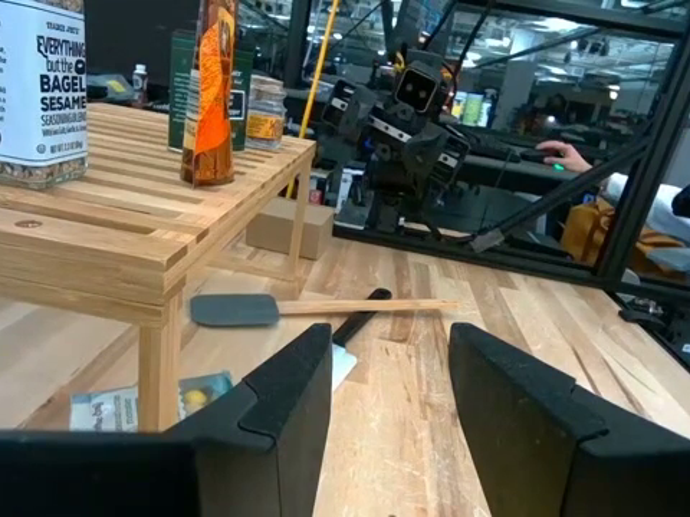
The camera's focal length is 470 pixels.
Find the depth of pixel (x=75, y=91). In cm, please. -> ~21.4cm
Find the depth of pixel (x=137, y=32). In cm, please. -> ~251.6cm
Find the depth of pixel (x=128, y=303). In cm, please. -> ~16.1cm
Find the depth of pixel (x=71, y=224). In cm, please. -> ~17.6cm
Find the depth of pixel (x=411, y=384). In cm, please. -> ~40.7cm
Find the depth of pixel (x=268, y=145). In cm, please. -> ~41.6cm
